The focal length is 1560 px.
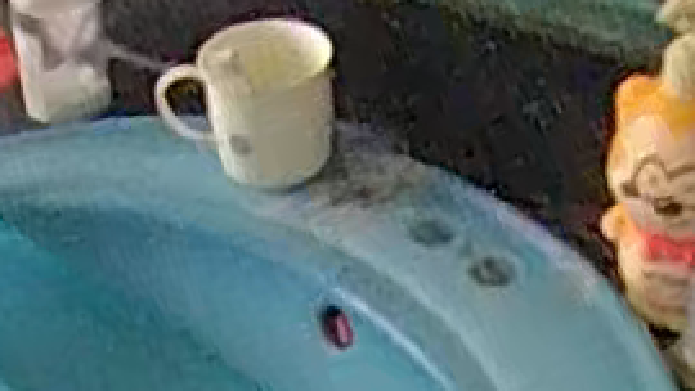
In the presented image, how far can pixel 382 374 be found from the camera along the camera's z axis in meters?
0.879

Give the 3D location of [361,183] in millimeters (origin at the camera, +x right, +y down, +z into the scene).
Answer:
(8, -7, 933)

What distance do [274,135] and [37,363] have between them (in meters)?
0.198

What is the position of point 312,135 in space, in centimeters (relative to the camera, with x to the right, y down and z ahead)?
(-2.0, -3.5, 90.4)

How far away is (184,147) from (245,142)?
46 mm

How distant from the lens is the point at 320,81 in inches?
34.77

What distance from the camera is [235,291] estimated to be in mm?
907

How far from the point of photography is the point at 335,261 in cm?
90.0

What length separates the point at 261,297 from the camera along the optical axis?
2.955ft

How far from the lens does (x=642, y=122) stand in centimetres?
76.8

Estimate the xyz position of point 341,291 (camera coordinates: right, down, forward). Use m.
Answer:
(-0.004, 0.054, 0.881)

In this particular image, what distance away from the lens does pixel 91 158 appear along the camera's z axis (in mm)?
948

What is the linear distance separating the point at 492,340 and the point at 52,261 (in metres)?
0.269

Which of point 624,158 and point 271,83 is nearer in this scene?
point 624,158

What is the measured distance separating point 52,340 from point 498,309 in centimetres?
26.8

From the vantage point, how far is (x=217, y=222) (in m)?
0.922

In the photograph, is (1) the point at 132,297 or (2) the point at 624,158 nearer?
(2) the point at 624,158

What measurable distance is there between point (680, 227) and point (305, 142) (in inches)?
9.32

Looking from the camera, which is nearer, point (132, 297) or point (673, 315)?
point (673, 315)

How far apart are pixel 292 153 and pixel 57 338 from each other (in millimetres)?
178

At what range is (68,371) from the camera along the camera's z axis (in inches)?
36.33
